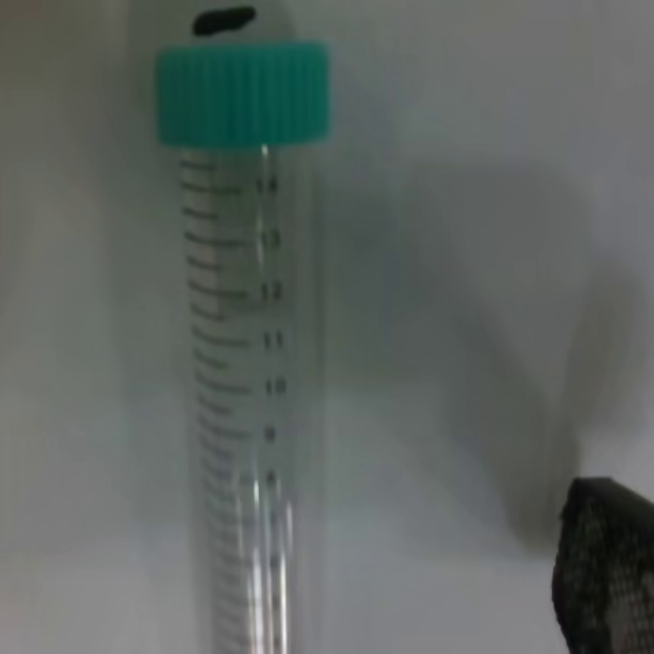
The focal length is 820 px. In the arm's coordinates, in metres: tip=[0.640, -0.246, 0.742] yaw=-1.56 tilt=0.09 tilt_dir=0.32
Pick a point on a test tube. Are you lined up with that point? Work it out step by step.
Test tube: at (245, 383)
Going straight down, the gripper lands at: (245, 491)
Offset right in the picture ≈ 0.000 m
Offset up in the picture ≈ 0.019 m
Picture right, in the arm's axes = (cos(yaw), sin(yaw)) = (cos(-1.56), sin(-1.56)) = (0.011, -1.000)
Picture up, in the arm's axes = (-sin(yaw), cos(yaw)) = (1.000, 0.011)
Move = offset right × picture right + offset up × picture up = 0.000 × (0.011, -1.000) + 0.019 × (1.000, 0.011) = (0.019, 0.000) m
Target = tip + move = (0.640, -0.246) + (0.019, 0.000) = (0.659, -0.246) m
Distance to move = √(0.019² + 0.000²) = 0.019 m
Lined up (within 0.02 m)? 0.019 < 0.02, so yes
